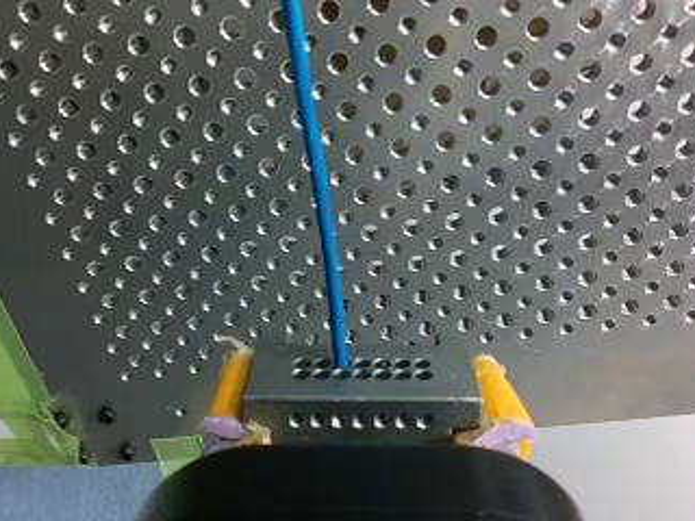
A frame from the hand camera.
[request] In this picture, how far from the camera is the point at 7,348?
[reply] Its depth is about 364 mm.
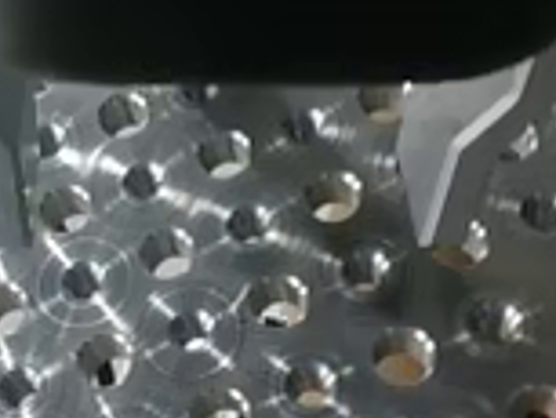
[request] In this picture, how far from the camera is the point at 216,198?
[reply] Its depth is about 181 mm.
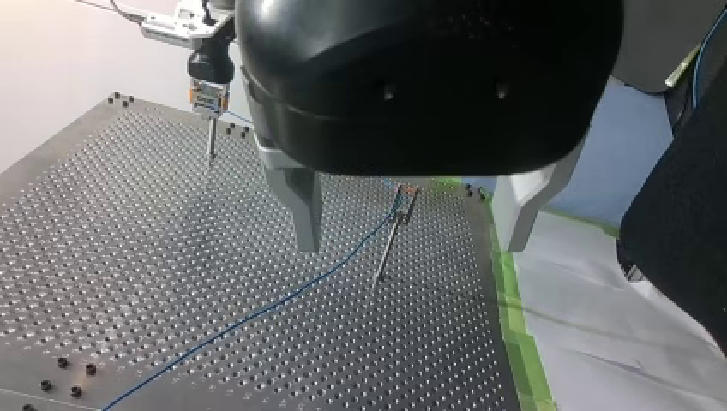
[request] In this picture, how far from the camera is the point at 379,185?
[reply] Its depth is about 1056 mm.
